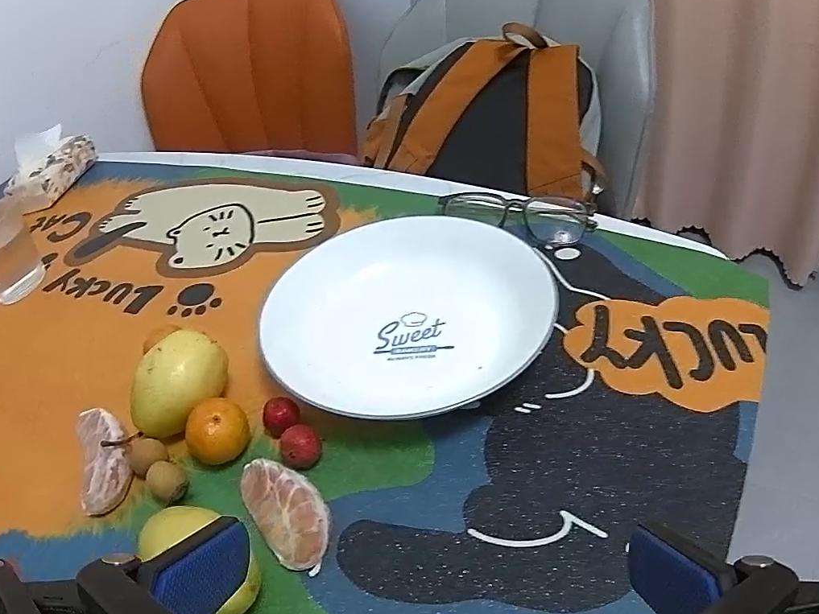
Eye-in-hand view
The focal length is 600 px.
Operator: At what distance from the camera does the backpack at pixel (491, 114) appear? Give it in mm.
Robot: Close to 752 mm.
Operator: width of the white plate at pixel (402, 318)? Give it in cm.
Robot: About 20.4 cm across.
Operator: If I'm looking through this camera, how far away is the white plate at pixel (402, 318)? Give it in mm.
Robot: Depth: 442 mm.
